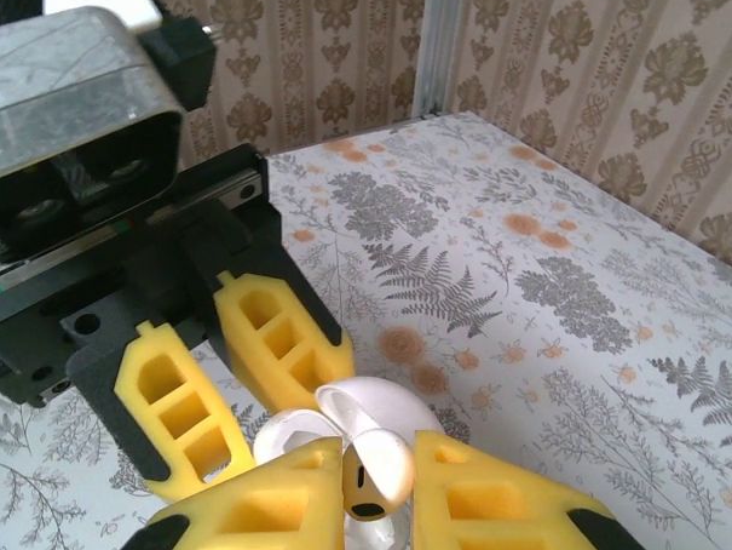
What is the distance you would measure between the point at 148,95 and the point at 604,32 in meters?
0.63

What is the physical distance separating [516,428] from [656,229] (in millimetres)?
353

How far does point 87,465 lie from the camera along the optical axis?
31.6 centimetres

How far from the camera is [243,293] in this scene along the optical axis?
0.13 meters

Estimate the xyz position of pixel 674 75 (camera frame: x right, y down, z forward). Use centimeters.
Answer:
(33.6, -21.7, 50.8)

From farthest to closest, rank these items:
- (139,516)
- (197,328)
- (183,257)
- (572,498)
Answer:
1. (139,516)
2. (197,328)
3. (183,257)
4. (572,498)

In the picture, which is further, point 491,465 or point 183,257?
point 183,257

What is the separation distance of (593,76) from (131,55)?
0.64 m

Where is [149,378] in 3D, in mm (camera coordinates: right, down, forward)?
(-56, 27, 122)

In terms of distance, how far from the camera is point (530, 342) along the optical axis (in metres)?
0.42

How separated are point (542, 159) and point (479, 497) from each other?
2.218 ft

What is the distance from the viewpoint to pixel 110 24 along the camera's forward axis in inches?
3.34

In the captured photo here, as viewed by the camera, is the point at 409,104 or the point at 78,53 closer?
the point at 78,53

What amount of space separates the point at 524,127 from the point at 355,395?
0.68 m

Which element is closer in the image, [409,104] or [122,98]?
[122,98]

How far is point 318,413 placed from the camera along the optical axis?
12.1 cm

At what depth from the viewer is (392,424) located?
4.33 inches

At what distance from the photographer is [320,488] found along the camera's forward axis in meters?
0.07

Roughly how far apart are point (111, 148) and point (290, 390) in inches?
2.98

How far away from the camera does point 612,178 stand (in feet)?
1.99

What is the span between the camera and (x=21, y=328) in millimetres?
119

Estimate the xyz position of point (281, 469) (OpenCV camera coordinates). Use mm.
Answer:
(-14, 32, 76)

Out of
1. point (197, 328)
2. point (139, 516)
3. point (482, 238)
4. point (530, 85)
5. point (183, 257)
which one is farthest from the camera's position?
point (530, 85)
